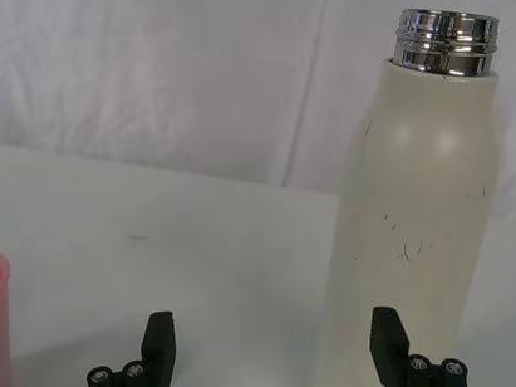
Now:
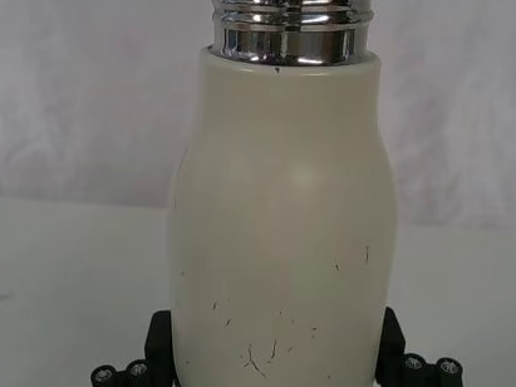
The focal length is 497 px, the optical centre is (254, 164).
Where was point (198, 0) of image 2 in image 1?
[300, 6]
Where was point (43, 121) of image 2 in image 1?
[153, 100]
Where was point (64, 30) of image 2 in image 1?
[181, 24]
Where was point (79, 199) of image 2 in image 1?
[175, 169]
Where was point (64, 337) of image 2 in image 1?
[193, 271]
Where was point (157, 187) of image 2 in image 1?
[245, 165]
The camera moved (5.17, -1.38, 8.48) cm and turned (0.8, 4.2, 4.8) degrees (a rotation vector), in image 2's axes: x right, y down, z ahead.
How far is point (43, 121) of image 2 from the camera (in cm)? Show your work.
Same point in image 1: (153, 100)
Lens distortion: small
Corrected for the turn = (153, 100) rotated by (-0.8, -4.2, -4.8) degrees = (110, 116)
Disparity in x = 110 - 43 = 67 px
Pixels from centre = 110 - 254 = -144 px
Depth = (focal length · move right - pixels from centre · move ahead) / disparity = (497 · 5.17 - (-144) · 8.48) / 67 = (2569.49 - (-1221.12)) / 67 = 3790.61 / 67 = 56.6 cm
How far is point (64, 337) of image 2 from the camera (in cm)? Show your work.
Same point in image 1: (193, 271)
Lens distortion: small
Corrected for the turn = (193, 271) rotated by (-0.8, -4.2, -4.8) degrees = (165, 286)
Disparity in x = 165 - 64 = 101 px
Pixels from centre = 165 - 254 = -89 px
Depth = (focal length · move right - pixels from centre · move ahead) / disparity = (497 · 5.17 - (-89) · 8.48) / 101 = (2569.49 - (-754.72)) / 101 = 3324.21 / 101 = 32.9 cm
